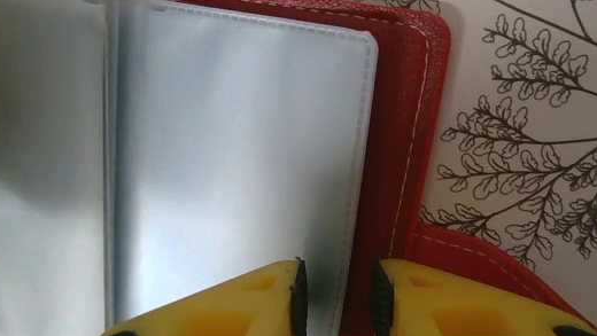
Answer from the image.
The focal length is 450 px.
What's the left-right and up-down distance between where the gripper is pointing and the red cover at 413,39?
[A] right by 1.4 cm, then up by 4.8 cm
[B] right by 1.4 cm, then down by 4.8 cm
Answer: A
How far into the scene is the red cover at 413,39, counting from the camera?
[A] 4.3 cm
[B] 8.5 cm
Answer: B
